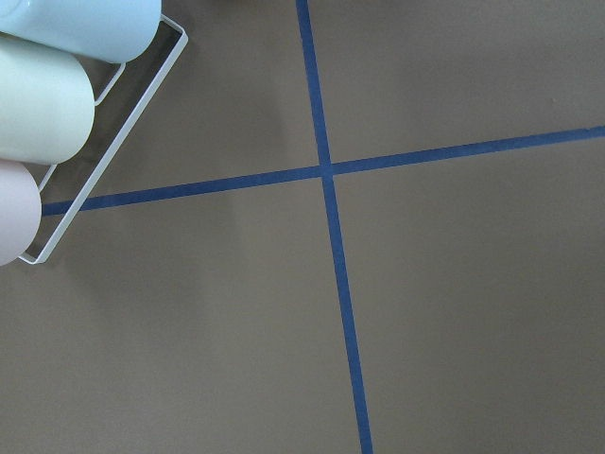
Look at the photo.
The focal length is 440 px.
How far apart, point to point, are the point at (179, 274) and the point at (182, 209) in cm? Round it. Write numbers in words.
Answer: six centimetres
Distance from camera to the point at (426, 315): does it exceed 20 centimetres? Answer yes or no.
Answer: yes
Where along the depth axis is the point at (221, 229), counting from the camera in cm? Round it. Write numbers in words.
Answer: thirty-eight centimetres
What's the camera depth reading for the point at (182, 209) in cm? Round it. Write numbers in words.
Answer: thirty-seven centimetres
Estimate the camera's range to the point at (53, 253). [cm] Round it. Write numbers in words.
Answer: thirty-seven centimetres
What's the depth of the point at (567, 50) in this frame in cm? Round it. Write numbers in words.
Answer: thirty-nine centimetres
